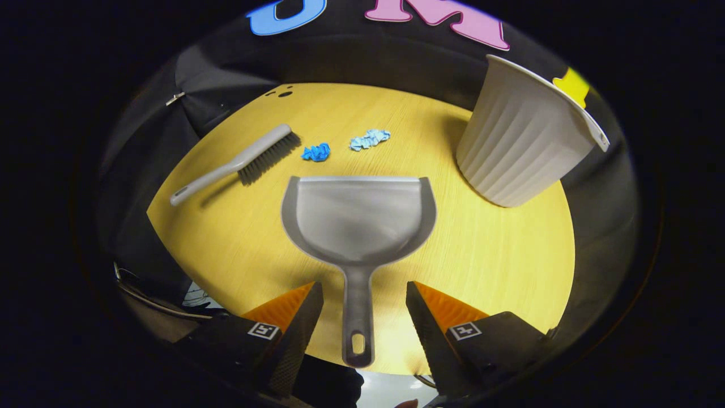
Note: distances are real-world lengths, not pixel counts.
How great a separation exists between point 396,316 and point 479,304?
120 millimetres

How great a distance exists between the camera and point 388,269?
0.693 ft

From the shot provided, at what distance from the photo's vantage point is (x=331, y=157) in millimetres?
308

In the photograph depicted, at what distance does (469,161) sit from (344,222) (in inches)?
8.82

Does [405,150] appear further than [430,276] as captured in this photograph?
Yes

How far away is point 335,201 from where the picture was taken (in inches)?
9.99

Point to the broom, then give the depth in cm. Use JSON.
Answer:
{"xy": [238, 161], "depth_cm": 22.9}

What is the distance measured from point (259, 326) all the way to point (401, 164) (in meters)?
0.31

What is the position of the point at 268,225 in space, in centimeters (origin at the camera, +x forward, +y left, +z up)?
(24.1, 14.0, -2.9)

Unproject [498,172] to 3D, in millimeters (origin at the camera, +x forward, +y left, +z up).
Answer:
(198, -190, 57)

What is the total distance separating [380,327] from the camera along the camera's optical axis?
0.17 metres

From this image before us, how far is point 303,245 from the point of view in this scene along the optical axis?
7.92 inches

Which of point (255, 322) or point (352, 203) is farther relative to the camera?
point (352, 203)

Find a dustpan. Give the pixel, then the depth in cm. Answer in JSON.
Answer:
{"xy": [358, 218], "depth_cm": 24.3}

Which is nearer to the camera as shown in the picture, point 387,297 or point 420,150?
point 387,297

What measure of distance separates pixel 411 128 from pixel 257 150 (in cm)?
31.4

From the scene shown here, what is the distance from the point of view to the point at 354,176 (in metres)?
0.26

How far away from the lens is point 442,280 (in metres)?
0.20

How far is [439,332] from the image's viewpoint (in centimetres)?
6.9
